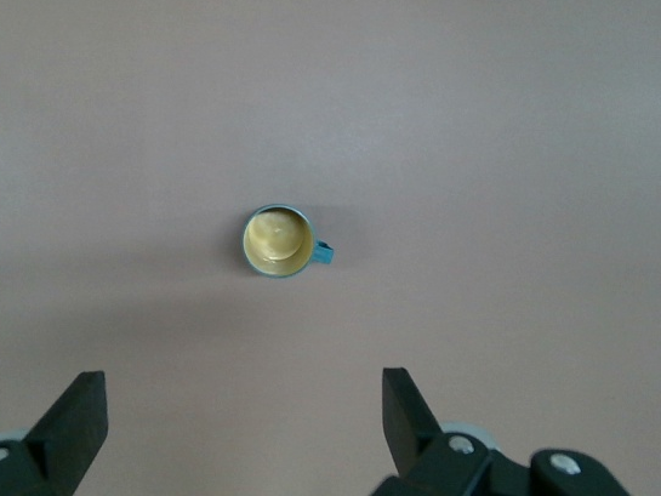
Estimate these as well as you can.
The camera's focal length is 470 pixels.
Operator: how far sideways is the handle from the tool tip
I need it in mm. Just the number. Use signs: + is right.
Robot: +74
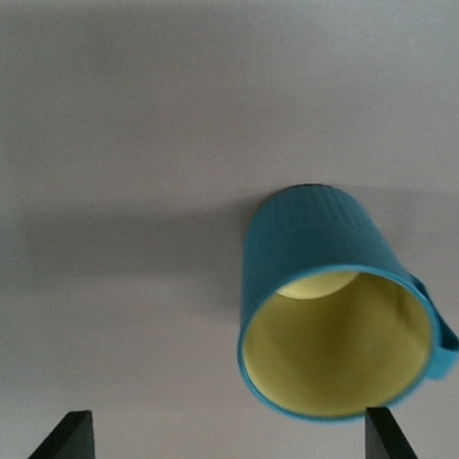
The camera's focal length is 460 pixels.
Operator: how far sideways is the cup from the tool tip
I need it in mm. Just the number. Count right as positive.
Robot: +57
